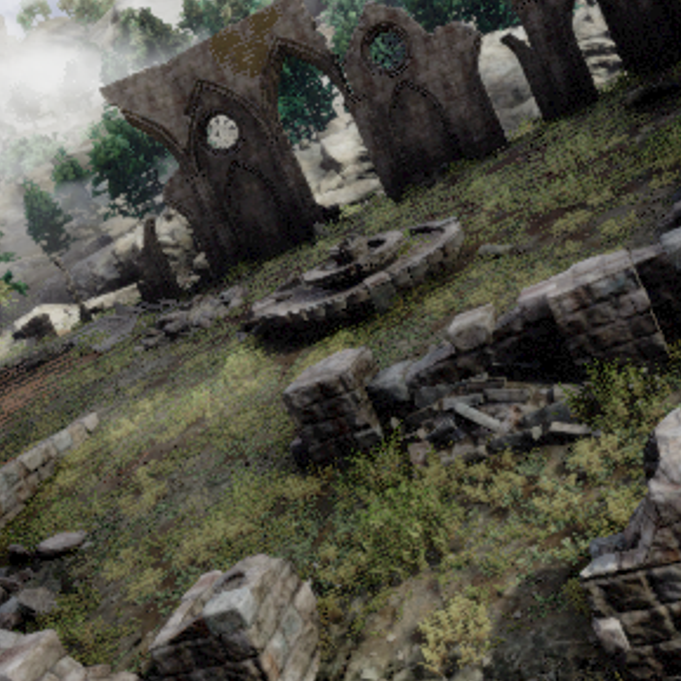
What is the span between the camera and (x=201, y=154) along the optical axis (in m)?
33.0

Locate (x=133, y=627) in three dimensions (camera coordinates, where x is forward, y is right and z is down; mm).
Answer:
(11580, -3048, 4145)

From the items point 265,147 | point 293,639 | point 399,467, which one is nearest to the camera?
point 293,639

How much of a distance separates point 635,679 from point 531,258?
11.2 meters

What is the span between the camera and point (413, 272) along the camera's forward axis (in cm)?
1869

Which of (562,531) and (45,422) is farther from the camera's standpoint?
(45,422)

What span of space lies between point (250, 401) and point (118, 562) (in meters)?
5.03

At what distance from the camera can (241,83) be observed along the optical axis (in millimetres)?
31749

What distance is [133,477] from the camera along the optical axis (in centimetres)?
1680

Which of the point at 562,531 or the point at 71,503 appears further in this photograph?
the point at 71,503

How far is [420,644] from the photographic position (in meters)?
8.51

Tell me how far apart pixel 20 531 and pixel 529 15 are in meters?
25.4

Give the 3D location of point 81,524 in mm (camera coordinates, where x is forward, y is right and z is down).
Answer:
(16124, -5377, 3711)

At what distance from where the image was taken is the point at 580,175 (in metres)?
20.6

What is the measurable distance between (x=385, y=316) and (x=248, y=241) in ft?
55.1

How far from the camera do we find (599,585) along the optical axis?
6711 millimetres

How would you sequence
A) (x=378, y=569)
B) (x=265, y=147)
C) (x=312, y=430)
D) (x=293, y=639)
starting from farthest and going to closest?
1. (x=265, y=147)
2. (x=312, y=430)
3. (x=378, y=569)
4. (x=293, y=639)

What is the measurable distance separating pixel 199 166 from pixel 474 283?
19.4m

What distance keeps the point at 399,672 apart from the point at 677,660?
9.34ft

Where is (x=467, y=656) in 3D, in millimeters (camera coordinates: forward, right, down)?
(7903, 1272, 3106)

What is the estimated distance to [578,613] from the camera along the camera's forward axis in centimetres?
787

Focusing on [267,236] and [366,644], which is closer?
[366,644]

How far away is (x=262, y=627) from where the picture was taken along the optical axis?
8234 mm
